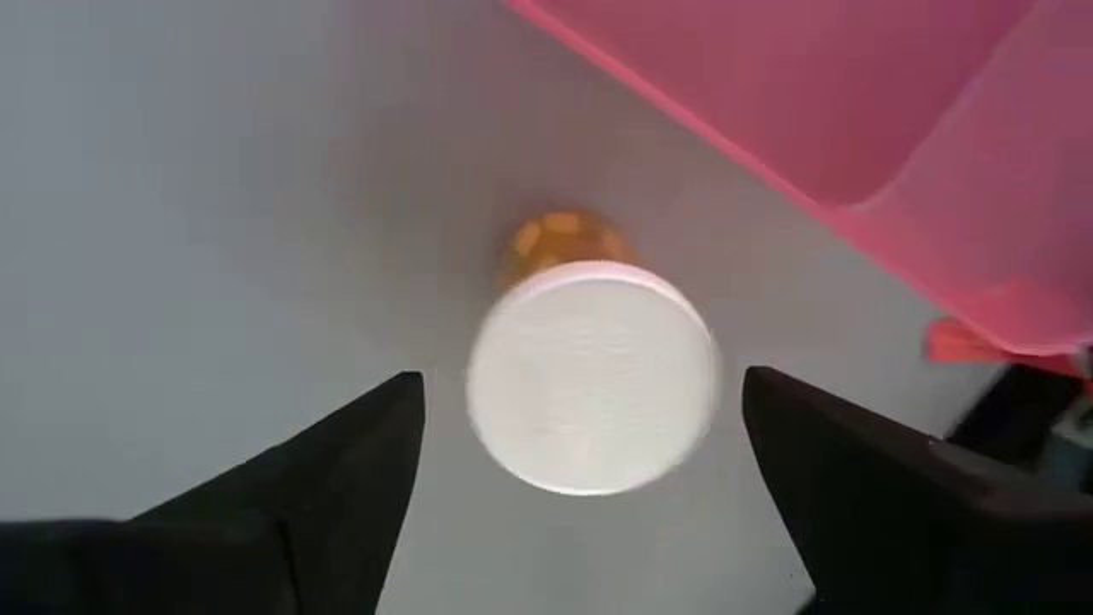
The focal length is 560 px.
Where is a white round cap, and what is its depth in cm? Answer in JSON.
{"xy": [593, 374], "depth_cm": 9.3}
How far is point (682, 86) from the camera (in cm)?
13.4
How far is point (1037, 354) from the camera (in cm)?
15.5
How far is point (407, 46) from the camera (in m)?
0.13
